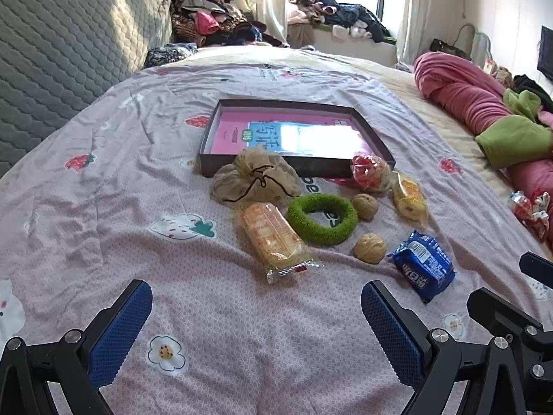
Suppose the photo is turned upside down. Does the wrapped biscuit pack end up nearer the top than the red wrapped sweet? yes
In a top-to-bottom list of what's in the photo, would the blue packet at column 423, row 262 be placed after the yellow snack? yes
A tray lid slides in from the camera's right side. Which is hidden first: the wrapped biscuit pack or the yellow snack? the yellow snack
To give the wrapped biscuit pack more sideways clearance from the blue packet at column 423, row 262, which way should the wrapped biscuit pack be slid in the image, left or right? left
